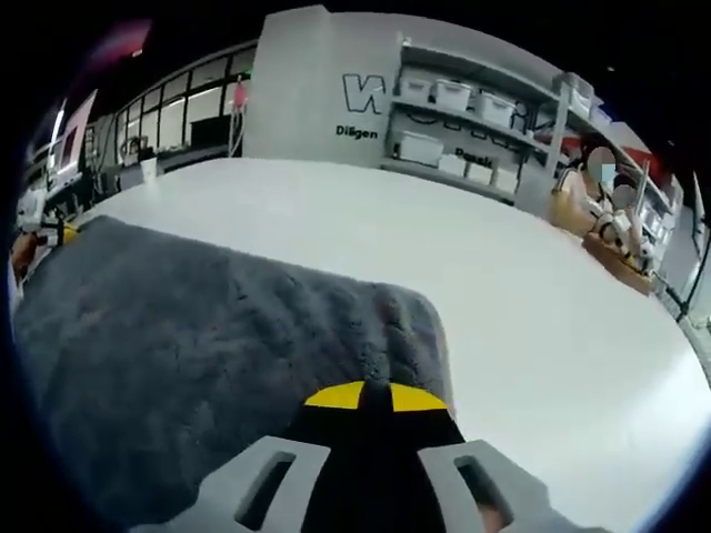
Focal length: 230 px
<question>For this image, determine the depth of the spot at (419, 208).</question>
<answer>45 cm</answer>
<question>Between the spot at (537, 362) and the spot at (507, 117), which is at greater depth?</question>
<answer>the spot at (507, 117)</answer>
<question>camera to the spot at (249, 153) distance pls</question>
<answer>234 cm</answer>
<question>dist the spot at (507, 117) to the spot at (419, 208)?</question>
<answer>181 cm</answer>
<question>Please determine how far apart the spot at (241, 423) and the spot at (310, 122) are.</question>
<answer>281 cm</answer>
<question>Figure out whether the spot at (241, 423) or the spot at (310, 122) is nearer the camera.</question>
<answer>the spot at (241, 423)</answer>
